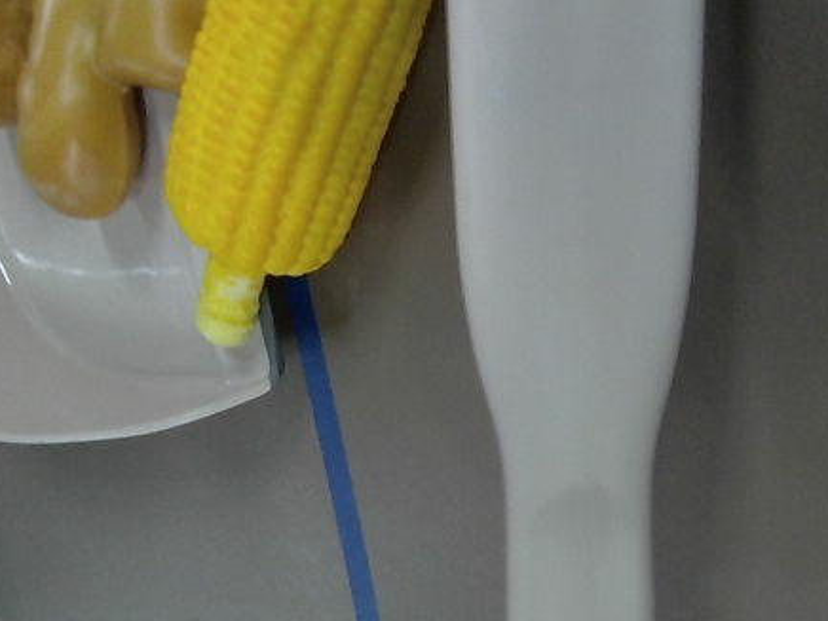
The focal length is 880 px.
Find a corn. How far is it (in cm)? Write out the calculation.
Pixel: (306, 44)
Opposite edges: (183, 86), (378, 149)
Span in the image = √((378 − 183)² + (149 − 86)²) = 205 px
Real span ≈ 4.8 cm
Depth = focal length × real span ÷ span in the image = 880 × 4.8 ÷ 205 = 20.6 cm
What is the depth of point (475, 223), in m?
0.12
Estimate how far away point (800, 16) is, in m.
0.18
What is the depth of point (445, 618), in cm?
26.8
